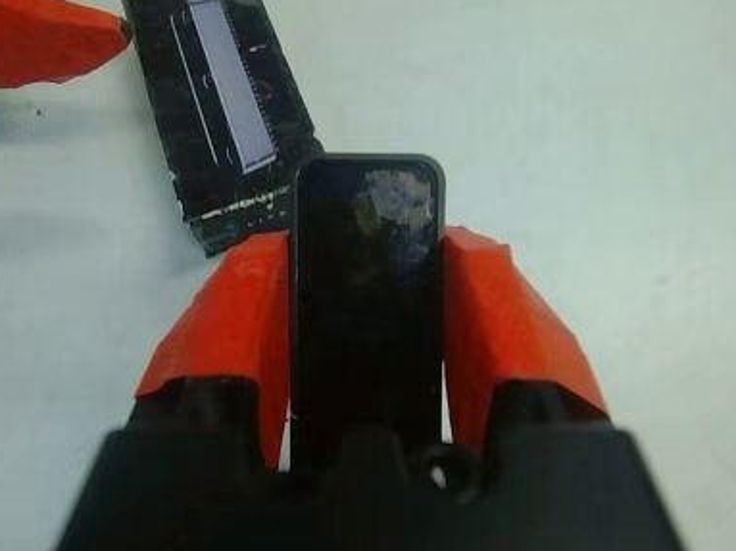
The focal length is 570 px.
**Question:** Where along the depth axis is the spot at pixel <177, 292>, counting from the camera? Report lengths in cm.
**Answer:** 21.1 centimeters

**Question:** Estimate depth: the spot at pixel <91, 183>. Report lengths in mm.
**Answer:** 235 millimeters

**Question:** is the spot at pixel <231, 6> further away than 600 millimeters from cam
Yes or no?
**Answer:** No

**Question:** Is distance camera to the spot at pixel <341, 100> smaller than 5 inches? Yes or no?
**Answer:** No

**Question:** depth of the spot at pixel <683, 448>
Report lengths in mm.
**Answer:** 177 millimeters

